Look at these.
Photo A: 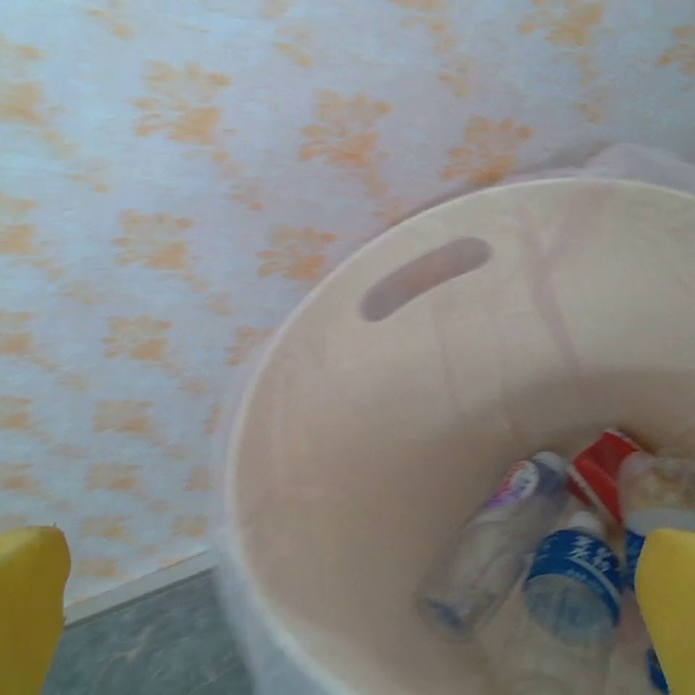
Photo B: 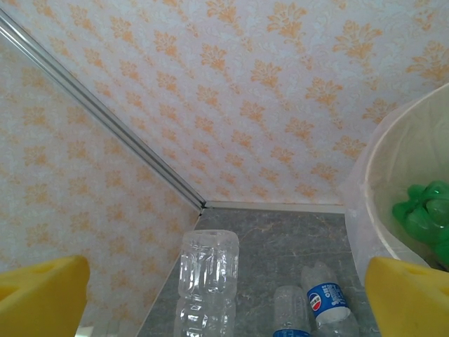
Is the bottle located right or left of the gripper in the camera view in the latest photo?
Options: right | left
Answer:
right
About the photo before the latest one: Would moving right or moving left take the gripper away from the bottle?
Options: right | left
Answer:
left
